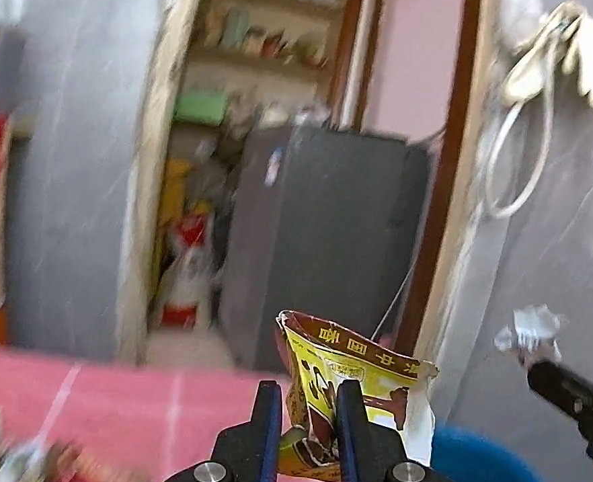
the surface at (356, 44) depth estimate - 197 centimetres
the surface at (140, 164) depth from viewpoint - 71 centimetres
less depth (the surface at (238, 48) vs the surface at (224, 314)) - the surface at (224, 314)
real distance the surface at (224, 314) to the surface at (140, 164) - 100 centimetres
